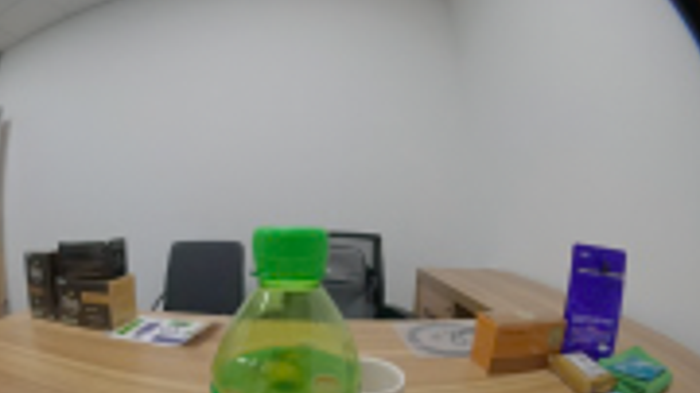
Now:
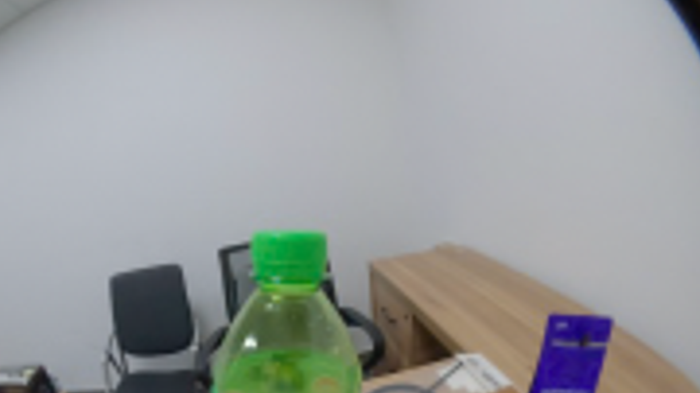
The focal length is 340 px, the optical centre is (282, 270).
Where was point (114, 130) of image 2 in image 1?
[203, 113]
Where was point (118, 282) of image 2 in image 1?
[178, 248]
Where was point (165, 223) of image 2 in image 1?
[234, 206]
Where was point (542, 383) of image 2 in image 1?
[573, 308]
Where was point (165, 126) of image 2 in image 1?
[251, 119]
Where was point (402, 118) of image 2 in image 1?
[462, 152]
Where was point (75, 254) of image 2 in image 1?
[141, 218]
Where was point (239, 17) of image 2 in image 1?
[330, 38]
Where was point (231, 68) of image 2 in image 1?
[318, 80]
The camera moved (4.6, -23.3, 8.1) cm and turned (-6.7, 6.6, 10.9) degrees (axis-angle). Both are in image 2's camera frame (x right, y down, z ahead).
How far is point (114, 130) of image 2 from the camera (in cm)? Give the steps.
In image 1: (203, 113)
Lens distortion: too large to triangulate
Depth ≈ 142.1 cm
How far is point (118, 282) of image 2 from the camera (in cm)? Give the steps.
In image 1: (178, 248)
Lens distortion: too large to triangulate
Depth ≈ 139.4 cm
